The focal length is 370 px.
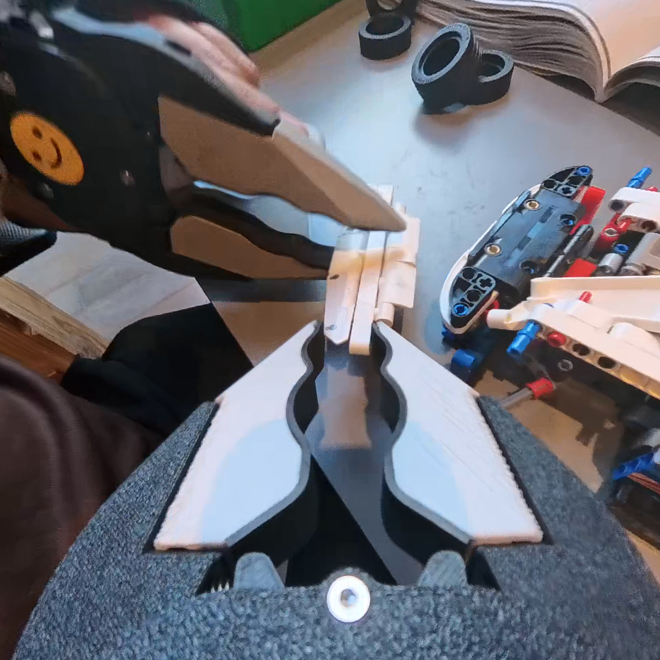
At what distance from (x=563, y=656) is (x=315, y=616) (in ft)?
0.104

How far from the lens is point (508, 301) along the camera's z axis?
0.149m

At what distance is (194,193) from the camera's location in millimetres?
177

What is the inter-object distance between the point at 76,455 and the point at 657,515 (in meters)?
0.256

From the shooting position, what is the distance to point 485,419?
85 mm

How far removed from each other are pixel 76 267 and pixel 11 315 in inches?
27.28

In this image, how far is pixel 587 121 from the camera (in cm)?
23.9

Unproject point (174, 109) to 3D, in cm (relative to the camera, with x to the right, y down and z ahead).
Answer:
(-5.4, -7.6, 14.1)

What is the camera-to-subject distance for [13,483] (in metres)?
0.167

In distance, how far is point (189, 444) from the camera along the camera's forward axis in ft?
0.268

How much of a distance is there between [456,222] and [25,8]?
0.331 metres

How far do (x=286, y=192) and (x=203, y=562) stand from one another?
13.3cm

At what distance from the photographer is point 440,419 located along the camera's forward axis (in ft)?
0.282

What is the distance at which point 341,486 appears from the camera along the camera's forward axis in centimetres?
15.1

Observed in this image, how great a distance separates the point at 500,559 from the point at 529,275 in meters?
0.119

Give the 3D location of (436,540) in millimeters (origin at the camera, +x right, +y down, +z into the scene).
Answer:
(20, 39, 62)

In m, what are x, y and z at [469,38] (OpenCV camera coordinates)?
(0.089, -0.179, 0.242)

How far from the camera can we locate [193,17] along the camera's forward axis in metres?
0.174
